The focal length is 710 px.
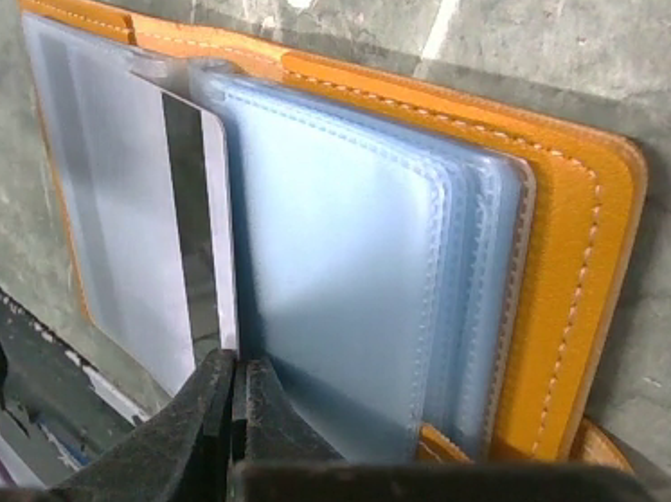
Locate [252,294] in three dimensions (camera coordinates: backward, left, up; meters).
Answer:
(-0.134, 0.016, -0.008)

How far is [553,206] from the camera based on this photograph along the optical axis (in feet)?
0.29

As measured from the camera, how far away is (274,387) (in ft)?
0.39

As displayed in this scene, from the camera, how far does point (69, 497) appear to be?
0.07m

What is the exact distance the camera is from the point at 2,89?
21.3cm

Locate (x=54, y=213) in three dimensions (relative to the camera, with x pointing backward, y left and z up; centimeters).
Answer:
(-22.0, 9.0, 1.2)

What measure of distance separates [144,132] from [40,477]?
285mm

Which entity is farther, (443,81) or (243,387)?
(243,387)

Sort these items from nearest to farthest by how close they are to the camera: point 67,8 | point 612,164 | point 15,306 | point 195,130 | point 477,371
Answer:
point 612,164 < point 477,371 < point 195,130 < point 67,8 < point 15,306

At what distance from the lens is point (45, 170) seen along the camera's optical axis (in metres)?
0.21

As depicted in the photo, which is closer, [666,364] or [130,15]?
[666,364]

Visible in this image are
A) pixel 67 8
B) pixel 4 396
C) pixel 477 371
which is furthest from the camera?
pixel 4 396

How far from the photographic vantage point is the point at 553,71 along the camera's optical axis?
0.09 meters

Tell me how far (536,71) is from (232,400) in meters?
0.07

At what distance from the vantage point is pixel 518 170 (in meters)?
0.09

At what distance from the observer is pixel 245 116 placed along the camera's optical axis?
0.12 meters

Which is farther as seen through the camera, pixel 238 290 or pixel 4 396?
pixel 4 396

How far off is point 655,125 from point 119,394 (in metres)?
0.20

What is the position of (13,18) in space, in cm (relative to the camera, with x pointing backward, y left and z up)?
(-19.0, 8.9, 6.5)

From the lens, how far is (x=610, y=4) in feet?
0.27

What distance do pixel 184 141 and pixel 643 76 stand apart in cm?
7.7

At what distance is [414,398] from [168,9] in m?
0.09

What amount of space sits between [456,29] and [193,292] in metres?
0.08
